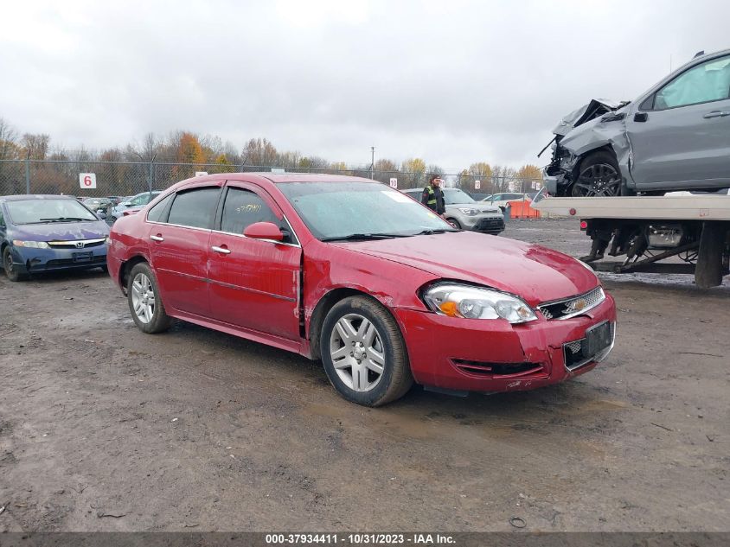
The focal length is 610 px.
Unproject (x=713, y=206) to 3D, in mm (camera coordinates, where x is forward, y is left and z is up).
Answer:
(6807, -3864, 747)

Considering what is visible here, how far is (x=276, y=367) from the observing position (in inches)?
196

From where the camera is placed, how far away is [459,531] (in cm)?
262

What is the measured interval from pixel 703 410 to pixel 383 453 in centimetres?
215

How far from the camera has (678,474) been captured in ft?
10.1

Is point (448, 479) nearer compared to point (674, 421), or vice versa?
point (448, 479)

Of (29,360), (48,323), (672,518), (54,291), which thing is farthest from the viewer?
(54,291)

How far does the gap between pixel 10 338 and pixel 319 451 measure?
4205 mm

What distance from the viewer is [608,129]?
311 inches

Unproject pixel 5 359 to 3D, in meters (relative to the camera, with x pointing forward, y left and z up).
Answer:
(5.30, 3.10, -0.74)

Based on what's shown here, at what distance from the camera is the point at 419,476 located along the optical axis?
311cm

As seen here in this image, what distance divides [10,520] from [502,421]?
2.67 m

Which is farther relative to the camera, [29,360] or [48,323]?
[48,323]

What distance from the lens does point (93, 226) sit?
10489 mm

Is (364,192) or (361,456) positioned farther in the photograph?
(364,192)

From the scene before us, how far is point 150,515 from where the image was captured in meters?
2.78

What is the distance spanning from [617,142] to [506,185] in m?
30.9

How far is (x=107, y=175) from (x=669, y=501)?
22430mm

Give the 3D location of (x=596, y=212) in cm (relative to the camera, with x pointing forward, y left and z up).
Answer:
(792, -298, 79)

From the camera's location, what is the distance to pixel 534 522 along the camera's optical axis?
2.67 meters

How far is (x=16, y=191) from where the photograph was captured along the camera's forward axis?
19211 mm

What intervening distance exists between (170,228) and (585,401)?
380 centimetres

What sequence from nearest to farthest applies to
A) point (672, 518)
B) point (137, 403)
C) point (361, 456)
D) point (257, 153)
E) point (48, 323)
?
point (672, 518) → point (361, 456) → point (137, 403) → point (48, 323) → point (257, 153)
